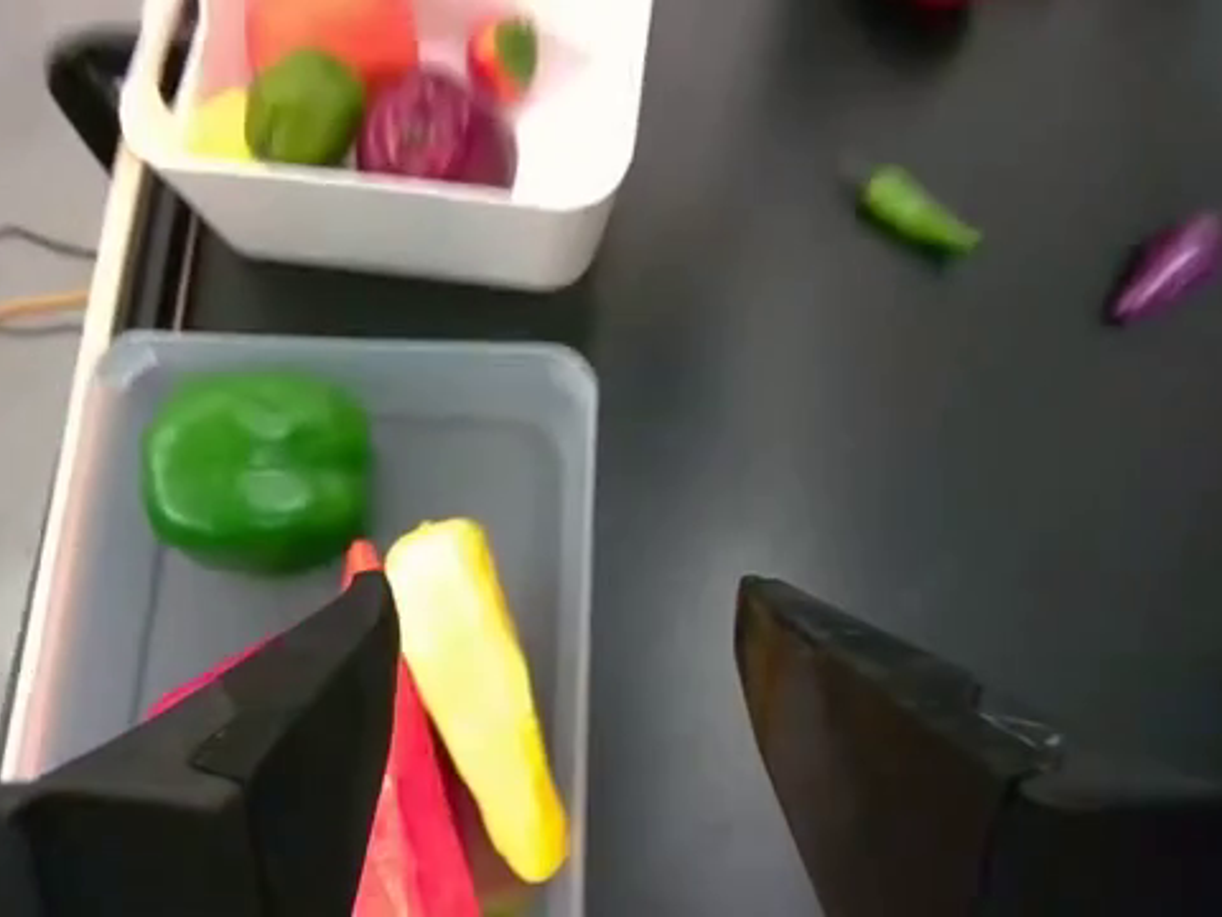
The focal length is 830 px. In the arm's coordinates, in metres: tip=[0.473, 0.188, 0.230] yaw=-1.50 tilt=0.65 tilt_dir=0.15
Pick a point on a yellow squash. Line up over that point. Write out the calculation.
Yellow squash: at (477, 689)
Going straight down, the gripper lands at: (561, 682)
Error right in the image: about -0.027 m
Error up in the image: about -0.003 m
Image right, in the arm's axes = (cos(yaw), sin(yaw)) = (cos(-1.50), sin(-1.50)) = (0.071, -0.997)
Image up, in the arm's axes = (-sin(yaw), cos(yaw)) = (0.997, 0.071)
Move = error right * image right + error up * image up = -0.027 * (0.071, -0.997) + (-0.003) * (0.997, 0.071) = (-0.005, 0.027) m
Goal = tip + move = (0.473, 0.188) + (-0.005, 0.027) = (0.468, 0.215) m
Distance to move = sqrt((-0.005)^2 + 0.027^2) = 0.027 m
Lined up before moving (within 0.02 m)? 0.027 >= 0.02, so no
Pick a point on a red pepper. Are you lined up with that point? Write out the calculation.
Red pepper: at (408, 813)
Going straight down, the gripper lands at: (561, 682)
Error right in the image: about -0.050 m
Error up in the image: about -0.042 m
Image right, in the arm's axes = (cos(yaw), sin(yaw)) = (cos(-1.50), sin(-1.50)) = (0.071, -0.997)
Image up, in the arm's axes = (-sin(yaw), cos(yaw)) = (0.997, 0.071)
Move = error right * image right + error up * image up = -0.050 * (0.071, -0.997) + (-0.042) * (0.997, 0.071) = (-0.045, 0.047) m
Goal = tip + move = (0.473, 0.188) + (-0.045, 0.047) = (0.428, 0.235) m
Distance to move = sqrt((-0.045)^2 + 0.047^2) = 0.065 m
Lined up (within 0.02 m)? 0.065 >= 0.02, so no
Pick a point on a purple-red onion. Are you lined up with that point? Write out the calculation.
Purple-red onion: at (446, 126)
Going straight down, the gripper lands at: (561, 682)
Error right in the image: about -0.036 m
Error up in the image: about 0.196 m
Image right, in the arm's axes = (cos(yaw), sin(yaw)) = (cos(-1.50), sin(-1.50)) = (0.071, -0.997)
Image up, in the arm's axes = (-sin(yaw), cos(yaw)) = (0.997, 0.071)
Move = error right * image right + error up * image up = -0.036 * (0.071, -0.997) + 0.196 * (0.997, 0.071) = (0.193, 0.050) m
Goal = tip + move = (0.473, 0.188) + (0.193, 0.050) = (0.666, 0.238) m
Distance to move = sqrt(0.193^2 + 0.050^2) = 0.199 m
Lined up (within 0.02 m)? 0.199 >= 0.02, so no
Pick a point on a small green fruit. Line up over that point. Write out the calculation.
Small green fruit: at (301, 103)
Going straight down, the gripper lands at: (561, 682)
Error right in the image: about -0.091 m
Error up in the image: about 0.206 m
Image right, in the arm's axes = (cos(yaw), sin(yaw)) = (cos(-1.50), sin(-1.50)) = (0.071, -0.997)
Image up, in the arm's axes = (-sin(yaw), cos(yaw)) = (0.997, 0.071)
Move = error right * image right + error up * image up = -0.091 * (0.071, -0.997) + 0.206 * (0.997, 0.071) = (0.199, 0.105) m
Goal = tip + move = (0.473, 0.188) + (0.199, 0.105) = (0.672, 0.293) m
Distance to move = sqrt(0.199^2 + 0.105^2) = 0.225 m
Lined up before moving (within 0.02 m)? 0.225 >= 0.02, so no
